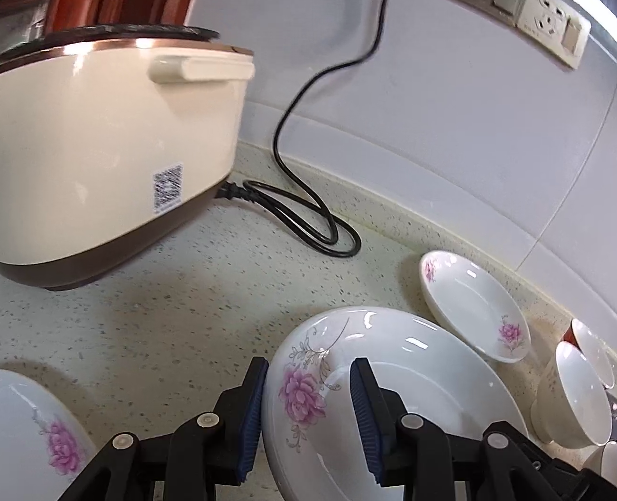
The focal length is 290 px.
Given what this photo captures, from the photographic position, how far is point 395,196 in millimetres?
325

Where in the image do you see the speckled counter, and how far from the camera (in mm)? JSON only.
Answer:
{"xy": [161, 323], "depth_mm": 163}

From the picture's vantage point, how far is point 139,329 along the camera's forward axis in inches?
6.02

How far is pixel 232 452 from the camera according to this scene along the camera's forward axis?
0.06 meters

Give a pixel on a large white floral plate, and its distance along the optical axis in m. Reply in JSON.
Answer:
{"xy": [448, 381], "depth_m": 0.147}

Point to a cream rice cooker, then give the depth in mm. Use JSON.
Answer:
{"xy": [90, 161], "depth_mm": 114}

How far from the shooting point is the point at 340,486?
0.09m

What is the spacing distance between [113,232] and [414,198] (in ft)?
0.97

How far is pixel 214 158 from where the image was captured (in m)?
0.21

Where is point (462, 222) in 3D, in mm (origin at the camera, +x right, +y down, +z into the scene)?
(180, -37, 310)

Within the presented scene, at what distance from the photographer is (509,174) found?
0.26 metres

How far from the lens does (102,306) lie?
0.15m

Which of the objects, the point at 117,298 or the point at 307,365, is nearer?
the point at 307,365

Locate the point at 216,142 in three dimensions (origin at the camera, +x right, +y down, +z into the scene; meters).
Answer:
(-0.068, -0.083, 0.203)

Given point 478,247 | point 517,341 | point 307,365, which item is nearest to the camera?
point 307,365

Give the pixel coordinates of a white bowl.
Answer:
[569, 398]

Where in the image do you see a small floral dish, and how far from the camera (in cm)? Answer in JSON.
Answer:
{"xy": [475, 304], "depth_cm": 28.4}

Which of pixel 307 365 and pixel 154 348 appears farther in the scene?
pixel 154 348

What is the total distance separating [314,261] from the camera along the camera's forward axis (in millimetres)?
258

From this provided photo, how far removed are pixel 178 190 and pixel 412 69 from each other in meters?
0.26

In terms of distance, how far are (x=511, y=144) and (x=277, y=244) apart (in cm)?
27.4
